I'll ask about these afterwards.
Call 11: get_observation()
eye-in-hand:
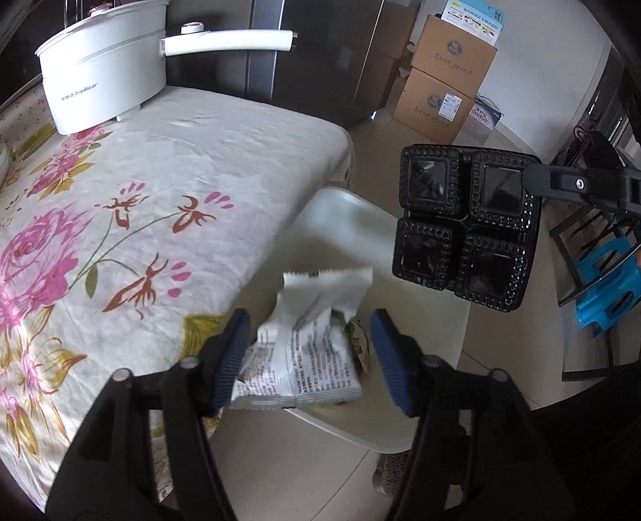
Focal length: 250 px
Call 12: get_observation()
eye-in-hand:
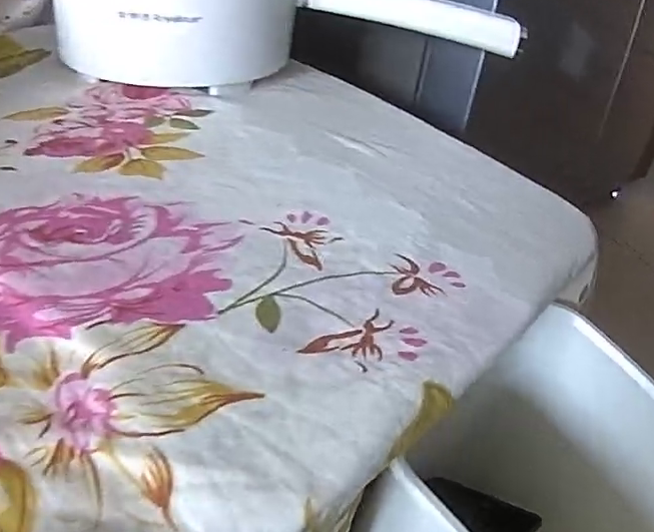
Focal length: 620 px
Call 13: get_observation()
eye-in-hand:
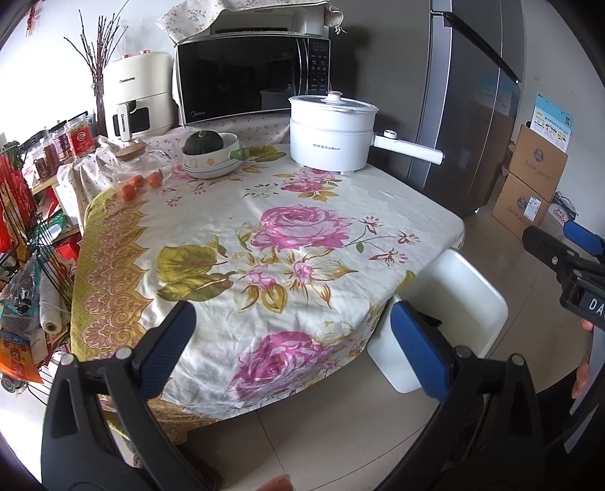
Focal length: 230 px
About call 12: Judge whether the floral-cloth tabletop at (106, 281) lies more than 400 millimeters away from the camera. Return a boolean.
False

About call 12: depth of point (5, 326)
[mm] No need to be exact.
275

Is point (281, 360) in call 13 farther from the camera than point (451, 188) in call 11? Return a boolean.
True

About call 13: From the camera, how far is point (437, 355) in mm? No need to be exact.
64

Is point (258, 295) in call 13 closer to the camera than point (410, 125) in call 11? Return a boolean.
True

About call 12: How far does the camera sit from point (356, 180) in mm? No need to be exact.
429

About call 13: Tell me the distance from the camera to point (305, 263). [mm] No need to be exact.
339

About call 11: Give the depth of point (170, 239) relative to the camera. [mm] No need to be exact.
150

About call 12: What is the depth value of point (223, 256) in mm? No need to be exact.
337

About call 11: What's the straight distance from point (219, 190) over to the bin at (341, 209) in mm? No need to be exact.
152

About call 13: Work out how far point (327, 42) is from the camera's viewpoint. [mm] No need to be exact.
508

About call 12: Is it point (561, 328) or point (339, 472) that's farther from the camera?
point (561, 328)

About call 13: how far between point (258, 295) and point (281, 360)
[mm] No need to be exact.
90

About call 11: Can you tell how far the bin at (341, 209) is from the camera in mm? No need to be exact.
288

